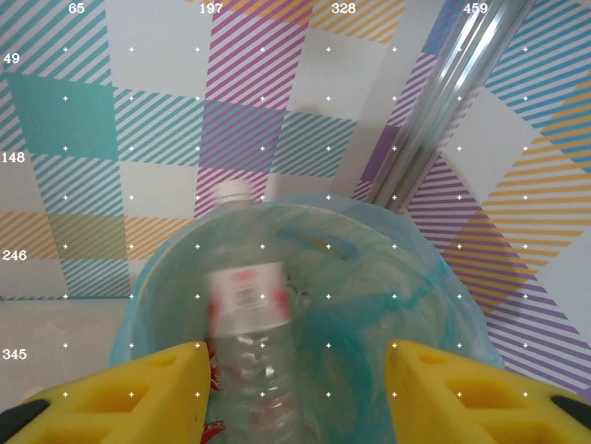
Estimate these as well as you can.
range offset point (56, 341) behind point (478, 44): 0.14 meters
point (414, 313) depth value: 0.34 meters
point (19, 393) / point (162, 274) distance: 0.34 meters
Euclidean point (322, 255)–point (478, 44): 0.26 meters
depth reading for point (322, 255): 0.39 meters
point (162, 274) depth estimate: 0.27 meters
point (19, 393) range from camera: 0.44 meters
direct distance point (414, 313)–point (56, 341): 0.47 meters
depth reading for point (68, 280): 0.53 meters
